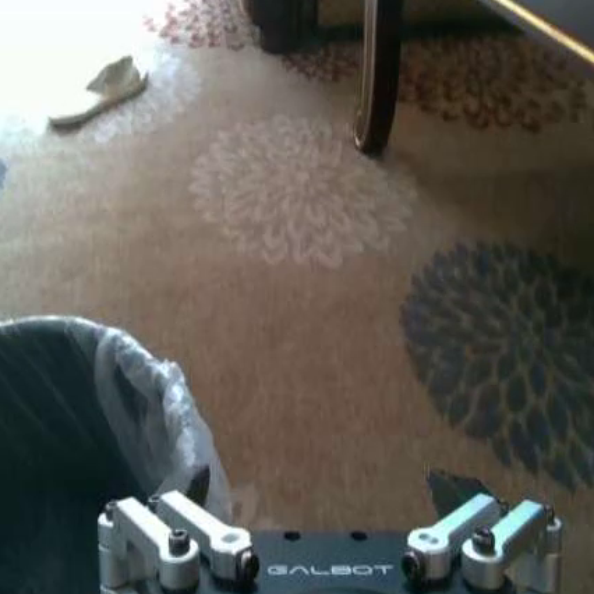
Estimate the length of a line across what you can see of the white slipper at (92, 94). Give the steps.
True size ≈ 22.9 cm
Endpoints: (49, 117), (138, 71)
Apparent size = √((138 - 49)² + (117 - 71)²) = 100 px
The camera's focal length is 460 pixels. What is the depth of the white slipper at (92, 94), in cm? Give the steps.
Depth = focal length · true size / apparent size = 460 · 22.9 / 100 = 105.3 cm
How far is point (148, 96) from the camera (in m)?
1.087
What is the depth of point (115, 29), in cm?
136.6
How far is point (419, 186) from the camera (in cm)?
86.3
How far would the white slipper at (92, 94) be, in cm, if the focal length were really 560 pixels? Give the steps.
Depth = focal length · true size / apparent size = 560 · 22.9 / 100 = 128.2 cm
